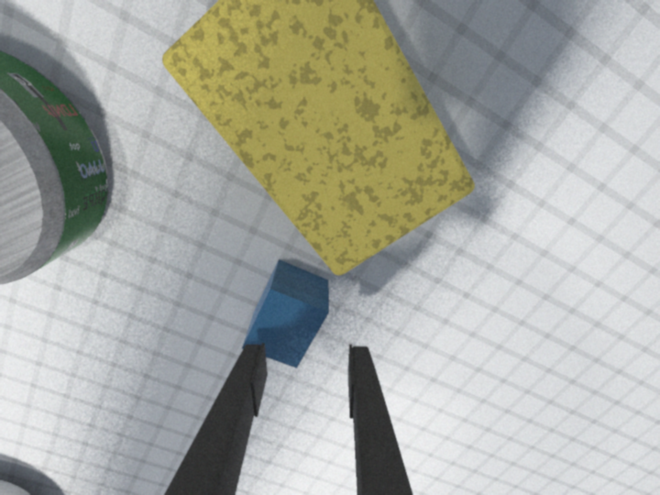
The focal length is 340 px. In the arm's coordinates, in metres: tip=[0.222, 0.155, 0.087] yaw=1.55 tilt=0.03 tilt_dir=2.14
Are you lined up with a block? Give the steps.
Block: at (289, 313)
Going straight down, the gripper lands at: (308, 343)
Error right in the image ~ -0.008 m
Error up in the image ~ 0.016 m
Image right, in the arm's axes = (cos(yaw), sin(yaw)) = (cos(1.55), sin(1.55)) = (0.021, 1.000)
Image up, in the arm's axes = (-sin(yaw), cos(yaw)) = (-1.000, 0.021)
Move = error right * image right + error up * image up = -0.008 * (0.021, 1.000) + 0.016 * (-1.000, 0.021) = (-0.016, -0.008) m
Target = tip + move = (0.222, 0.155) + (-0.016, -0.008) = (0.206, 0.147) m
Distance to move = sqrt((-0.016)**2 + (-0.008)**2) = 0.018 m
Lined up (within 0.02 m)? 0.018 < 0.02, so yes
